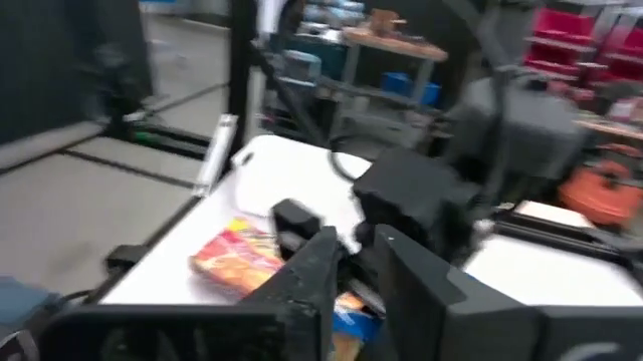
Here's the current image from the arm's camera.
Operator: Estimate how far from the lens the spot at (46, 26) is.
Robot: roughly 6.8 feet
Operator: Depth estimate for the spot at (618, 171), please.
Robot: roughly 7.6 feet
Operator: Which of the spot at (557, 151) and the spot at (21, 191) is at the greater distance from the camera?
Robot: the spot at (21, 191)
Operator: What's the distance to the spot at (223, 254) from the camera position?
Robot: roughly 1.2 feet
